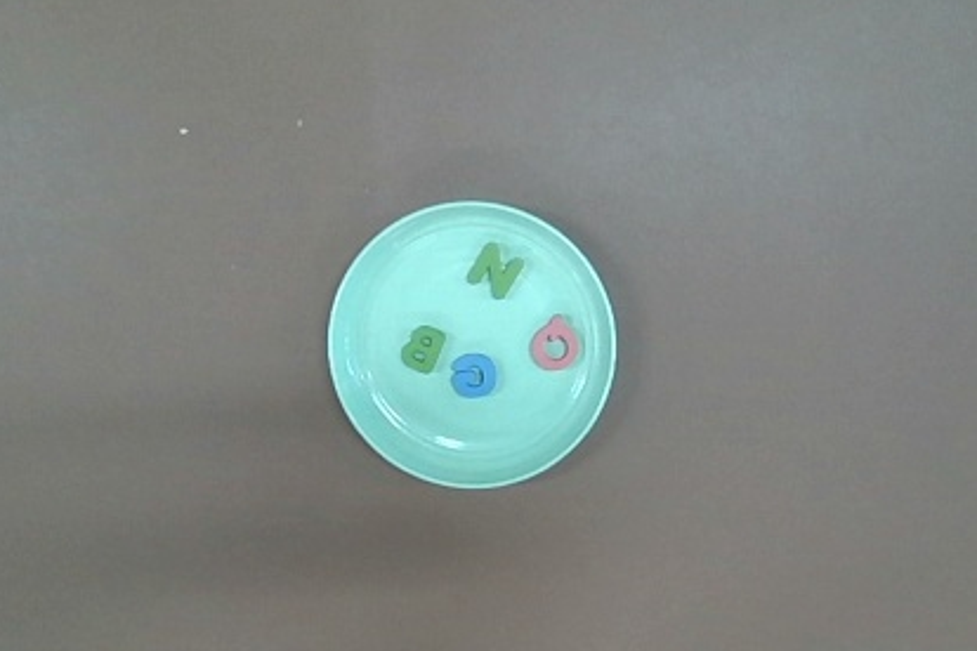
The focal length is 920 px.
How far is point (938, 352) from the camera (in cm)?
64.3
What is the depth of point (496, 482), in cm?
64.9
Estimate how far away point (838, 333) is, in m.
0.64
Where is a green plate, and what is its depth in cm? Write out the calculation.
Position in the image: (470, 340)
Edges: (329, 345), (614, 345)
Size in pixels = 614 - 329 = 285 px
True size ~ 19.7 cm
Depth = focal length * true size / size in pixels = 920 * 19.7 / 285 = 63.6 cm
